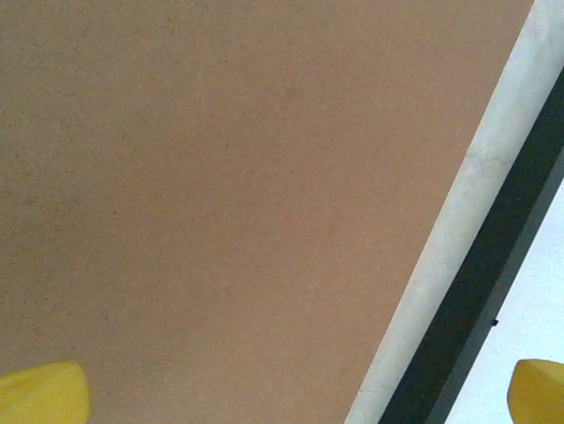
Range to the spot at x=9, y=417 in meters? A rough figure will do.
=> Approximately 0.07 m
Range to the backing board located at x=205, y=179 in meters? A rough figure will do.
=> Approximately 0.16 m
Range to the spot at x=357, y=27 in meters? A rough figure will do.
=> Approximately 0.18 m
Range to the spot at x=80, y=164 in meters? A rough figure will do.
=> Approximately 0.13 m
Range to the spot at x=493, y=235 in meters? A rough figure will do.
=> Approximately 0.26 m
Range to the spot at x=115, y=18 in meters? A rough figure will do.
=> Approximately 0.13 m
